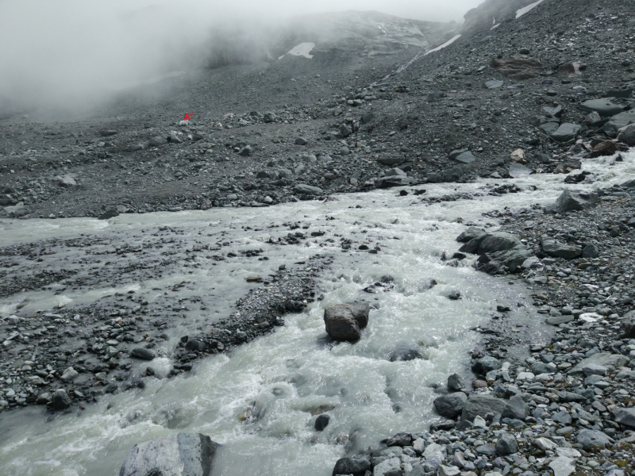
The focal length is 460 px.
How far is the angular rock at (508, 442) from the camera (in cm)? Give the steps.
Edges: (504, 431), (504, 455)
Actual span ~ 24.2 cm
Apparent span = 455 - 431 = 24 px
Depth = focal length * actual span / apparent span = 460 * 24.2 / 24 = 463.8 cm
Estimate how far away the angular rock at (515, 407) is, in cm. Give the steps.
Edges: (501, 413), (529, 413)
Actual span ~ 32.6 cm
Apparent span = 529 - 501 = 28 px
Depth = focal length * actual span / apparent span = 460 * 32.6 / 28 = 535.6 cm
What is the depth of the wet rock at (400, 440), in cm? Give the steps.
Edges: (386, 441), (412, 440)
Actual span ~ 30.4 cm
Apparent span = sqrt((412 - 386)**2 + (441 - 440)**2) = 26 px
Depth = focal length * actual span / apparent span = 460 * 30.4 / 26 = 537.8 cm
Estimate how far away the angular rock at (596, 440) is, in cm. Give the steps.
Edges: (576, 437), (610, 443)
Actual span ~ 34.5 cm
Apparent span = sqrt((610 - 576)**2 + (443 - 437)**2) = 35 px
Depth = focal length * actual span / apparent span = 460 * 34.5 / 35 = 453.4 cm
